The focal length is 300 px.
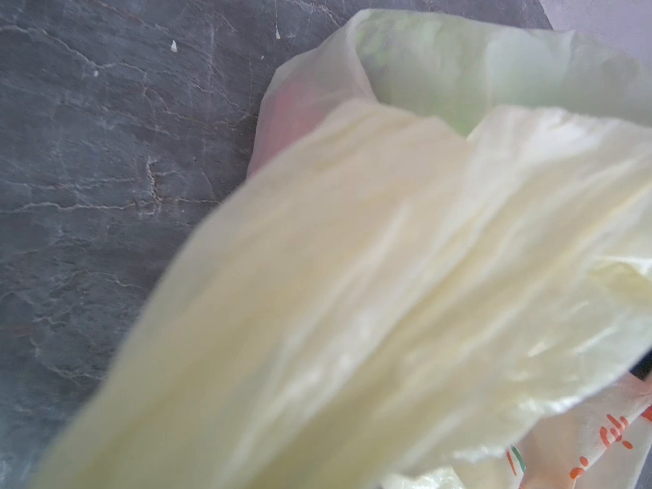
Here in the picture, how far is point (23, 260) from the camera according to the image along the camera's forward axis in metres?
0.101

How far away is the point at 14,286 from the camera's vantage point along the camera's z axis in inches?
3.92

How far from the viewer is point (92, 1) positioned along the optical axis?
112 mm

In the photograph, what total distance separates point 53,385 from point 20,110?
8.9cm

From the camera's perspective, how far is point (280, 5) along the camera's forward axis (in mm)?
154

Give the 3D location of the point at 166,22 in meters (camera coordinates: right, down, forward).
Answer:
(-0.069, -0.090, 0.125)

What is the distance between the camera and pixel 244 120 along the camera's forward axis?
0.142 m

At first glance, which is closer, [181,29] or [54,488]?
[54,488]

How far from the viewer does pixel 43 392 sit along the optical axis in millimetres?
103

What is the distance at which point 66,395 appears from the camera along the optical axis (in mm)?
107

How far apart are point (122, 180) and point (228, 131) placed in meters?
0.048

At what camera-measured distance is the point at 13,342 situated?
10.0 centimetres

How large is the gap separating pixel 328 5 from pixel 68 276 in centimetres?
18.3

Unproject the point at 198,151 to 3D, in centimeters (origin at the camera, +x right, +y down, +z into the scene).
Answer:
(-5.6, -3.9, 13.1)

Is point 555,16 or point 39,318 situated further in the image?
point 555,16

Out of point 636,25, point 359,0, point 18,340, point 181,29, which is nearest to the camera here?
point 18,340

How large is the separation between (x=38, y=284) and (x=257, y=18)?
143mm

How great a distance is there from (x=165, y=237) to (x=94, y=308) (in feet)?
0.110

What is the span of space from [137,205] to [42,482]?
90 mm

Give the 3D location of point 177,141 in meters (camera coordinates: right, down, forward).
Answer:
(-0.063, -0.041, 0.127)

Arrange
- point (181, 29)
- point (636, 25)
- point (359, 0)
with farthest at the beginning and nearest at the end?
point (636, 25) > point (359, 0) > point (181, 29)

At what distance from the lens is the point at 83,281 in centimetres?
10.9
